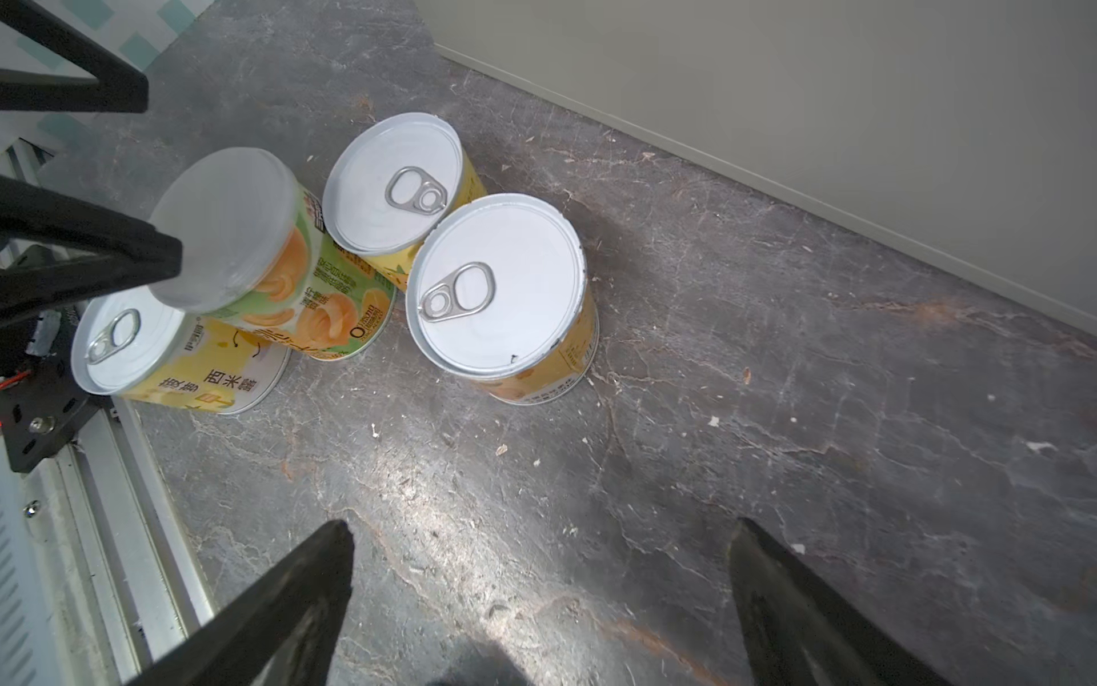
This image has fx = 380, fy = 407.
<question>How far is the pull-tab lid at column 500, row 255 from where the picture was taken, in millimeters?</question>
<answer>158</answer>
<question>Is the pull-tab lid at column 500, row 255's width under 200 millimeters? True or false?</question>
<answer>true</answer>
